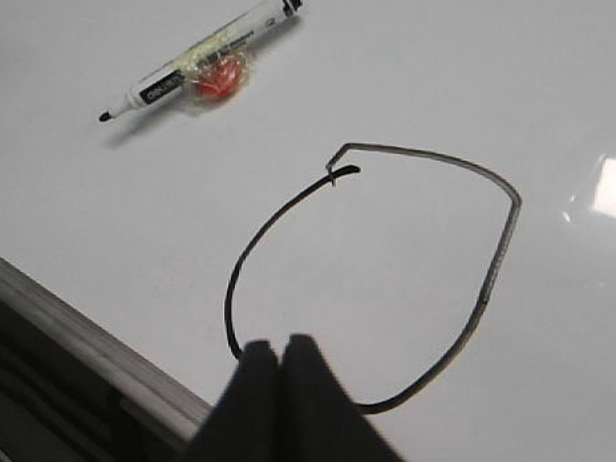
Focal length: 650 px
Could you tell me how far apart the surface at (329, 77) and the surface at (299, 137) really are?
39 millimetres
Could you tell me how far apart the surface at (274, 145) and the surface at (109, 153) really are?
113 millimetres
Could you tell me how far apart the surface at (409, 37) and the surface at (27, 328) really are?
272 millimetres
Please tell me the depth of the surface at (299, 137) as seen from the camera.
354 millimetres
